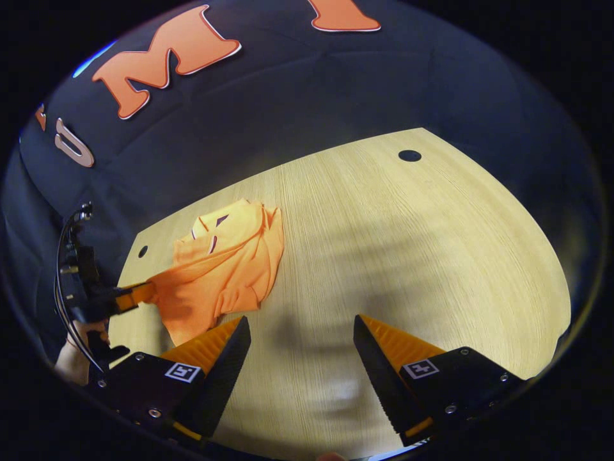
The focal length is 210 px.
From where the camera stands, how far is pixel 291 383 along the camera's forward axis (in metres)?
0.18

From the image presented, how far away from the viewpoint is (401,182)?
0.35 meters

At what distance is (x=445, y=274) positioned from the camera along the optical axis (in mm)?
214

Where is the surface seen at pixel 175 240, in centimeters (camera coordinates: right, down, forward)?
(-35.3, 2.8, 47.4)

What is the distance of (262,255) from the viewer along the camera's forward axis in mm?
335

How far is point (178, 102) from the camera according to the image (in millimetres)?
302

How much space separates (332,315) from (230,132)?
47.7cm

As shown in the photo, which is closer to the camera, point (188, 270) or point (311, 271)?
point (311, 271)

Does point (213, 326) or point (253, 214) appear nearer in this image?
point (213, 326)

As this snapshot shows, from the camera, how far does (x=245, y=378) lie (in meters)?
0.20

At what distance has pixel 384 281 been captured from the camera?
0.24 m

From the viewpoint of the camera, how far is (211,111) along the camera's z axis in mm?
352

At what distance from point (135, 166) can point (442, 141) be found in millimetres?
837

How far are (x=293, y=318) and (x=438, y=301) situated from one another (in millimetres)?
185

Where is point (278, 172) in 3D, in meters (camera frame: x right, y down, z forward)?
(-0.073, -0.172, 0.516)

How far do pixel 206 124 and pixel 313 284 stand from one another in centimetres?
45.0

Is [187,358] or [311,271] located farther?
[311,271]
